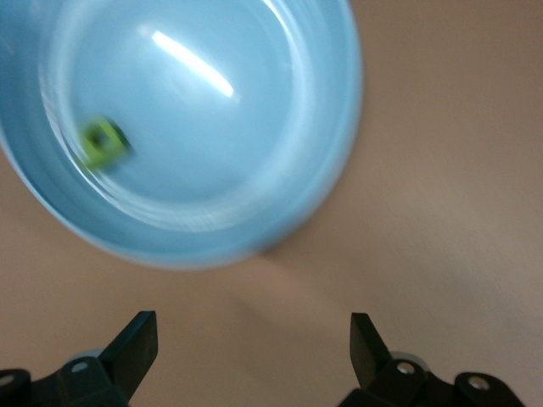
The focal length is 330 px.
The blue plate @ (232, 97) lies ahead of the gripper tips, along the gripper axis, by 36 millimeters.
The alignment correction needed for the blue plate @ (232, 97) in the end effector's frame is 14 millimeters to the left and 123 millimeters up.
